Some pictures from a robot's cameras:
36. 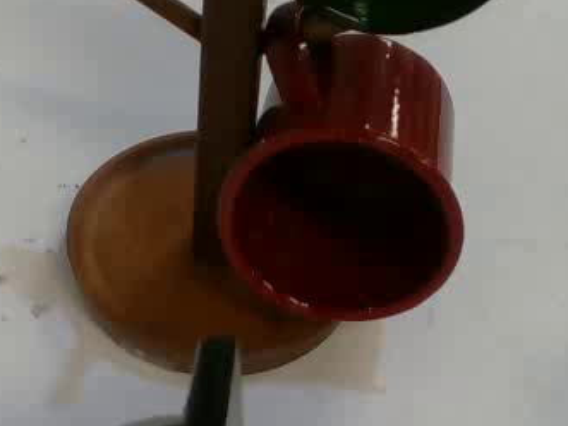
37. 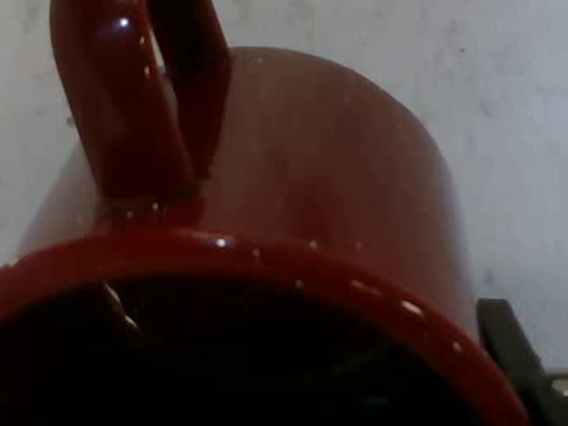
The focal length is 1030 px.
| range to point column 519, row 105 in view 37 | 0.248 m. |
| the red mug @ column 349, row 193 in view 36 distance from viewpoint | 0.495 m. |
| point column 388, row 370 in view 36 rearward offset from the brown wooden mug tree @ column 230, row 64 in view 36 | 0.083 m. |
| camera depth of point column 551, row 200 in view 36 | 0.568 m. |
